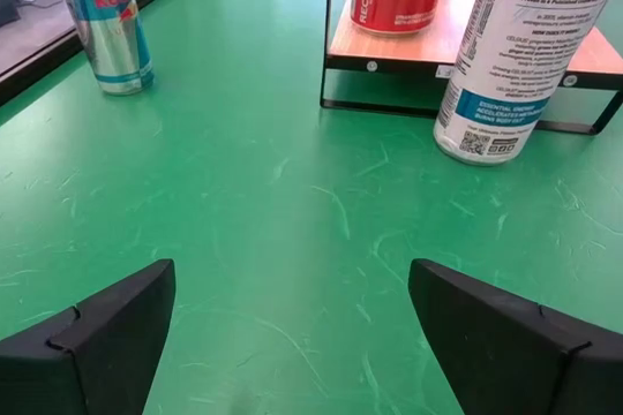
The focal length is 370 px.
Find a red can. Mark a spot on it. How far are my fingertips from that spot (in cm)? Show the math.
Where the fingertips would meet: pixel (293, 276), depth: about 11.0 cm
Red can: pixel (384, 16), depth: about 28.7 cm
Ahead = object depth - fingertip depth = 28.7 - 11.0 = 17.7 cm
Right of the fingertips: about 8.8 cm
Down from the fingertips: about -17.0 cm
Total distance = sqrt(ahead^2 + right^2 + down^2) = sqrt(17.7^2 + 8.8^2 + (-17.0)^2) = 26.1 cm
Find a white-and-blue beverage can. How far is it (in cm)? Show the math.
Pixel: (107, 17)
Edge pixels: (85, 51), (142, 32)
Apparent size = sqrt((142 - 85)^2 + (51 - 32)^2) = 60 px
Real size: about 5.1 cm
Distance from the camera = focal length * real size / apparent size = 370 * 5.1 / 60 = 31.4 cm
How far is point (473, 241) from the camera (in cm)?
21.9
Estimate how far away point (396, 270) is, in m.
0.208
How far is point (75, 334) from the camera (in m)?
0.063
